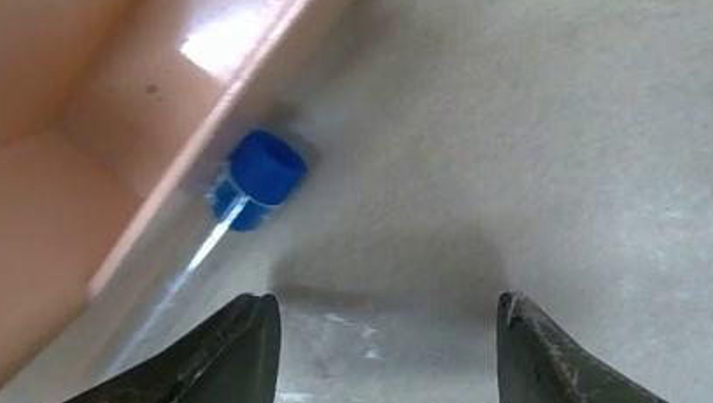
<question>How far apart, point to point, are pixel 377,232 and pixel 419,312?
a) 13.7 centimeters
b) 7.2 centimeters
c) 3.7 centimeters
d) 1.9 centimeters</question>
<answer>d)</answer>
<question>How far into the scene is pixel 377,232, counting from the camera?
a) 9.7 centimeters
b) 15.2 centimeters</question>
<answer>b)</answer>
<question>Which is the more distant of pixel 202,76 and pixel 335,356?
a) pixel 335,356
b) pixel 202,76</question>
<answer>a)</answer>
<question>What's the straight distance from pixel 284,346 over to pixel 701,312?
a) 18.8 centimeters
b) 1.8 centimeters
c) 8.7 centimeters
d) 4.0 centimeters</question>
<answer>c)</answer>
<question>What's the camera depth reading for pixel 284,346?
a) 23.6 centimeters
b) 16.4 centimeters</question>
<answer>b)</answer>
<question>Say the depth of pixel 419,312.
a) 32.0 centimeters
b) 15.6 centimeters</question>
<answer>b)</answer>
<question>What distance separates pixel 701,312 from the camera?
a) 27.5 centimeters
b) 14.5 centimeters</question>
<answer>b)</answer>
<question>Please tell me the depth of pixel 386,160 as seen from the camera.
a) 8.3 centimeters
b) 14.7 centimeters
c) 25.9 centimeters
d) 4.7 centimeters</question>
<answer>b)</answer>
